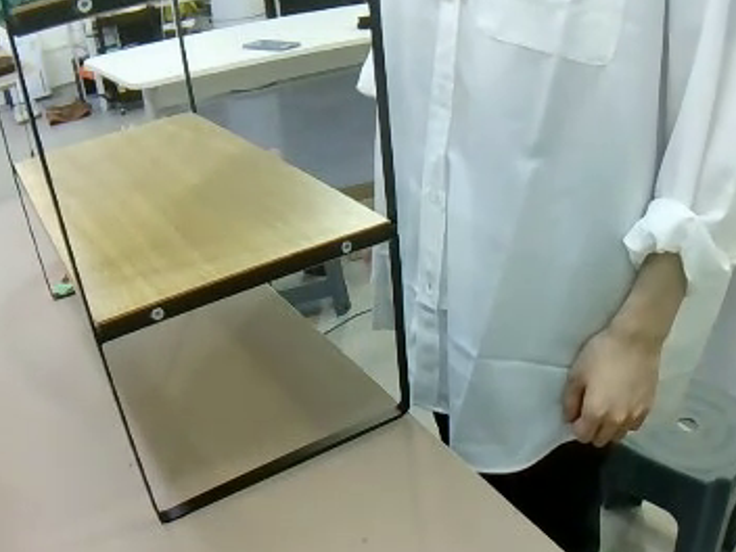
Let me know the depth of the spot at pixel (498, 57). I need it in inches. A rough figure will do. 23 in
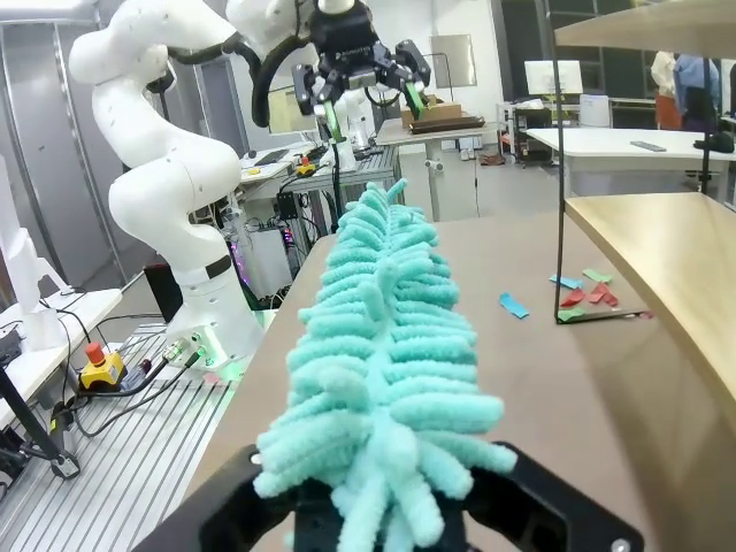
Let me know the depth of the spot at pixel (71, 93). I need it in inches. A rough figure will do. 99 in
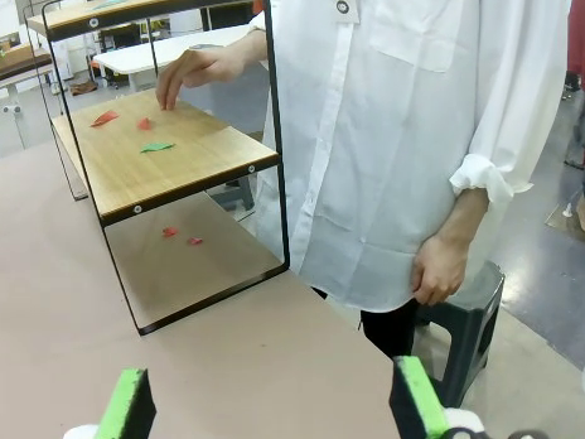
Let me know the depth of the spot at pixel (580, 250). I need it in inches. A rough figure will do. 68 in
